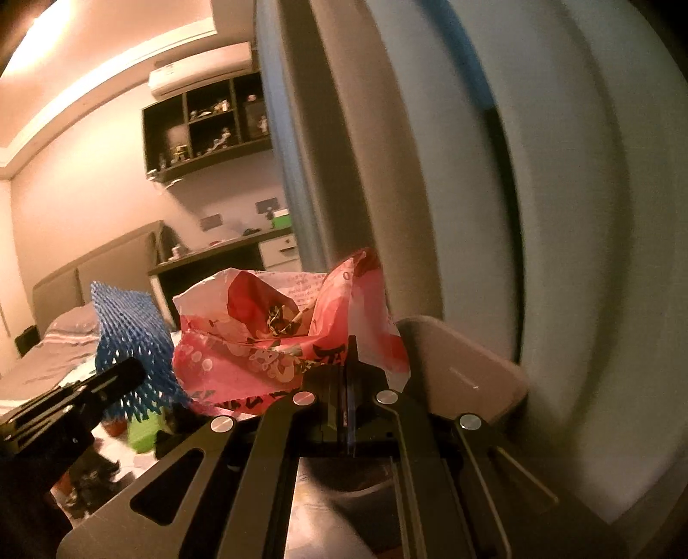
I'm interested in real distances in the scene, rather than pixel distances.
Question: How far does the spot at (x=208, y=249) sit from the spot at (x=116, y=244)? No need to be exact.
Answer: Around 40 inches

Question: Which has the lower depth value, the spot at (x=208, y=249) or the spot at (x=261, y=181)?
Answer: The spot at (x=208, y=249)

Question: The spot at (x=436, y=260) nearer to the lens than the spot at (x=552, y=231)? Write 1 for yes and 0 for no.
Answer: 0

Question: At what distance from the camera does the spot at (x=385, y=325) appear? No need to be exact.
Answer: Around 5 inches

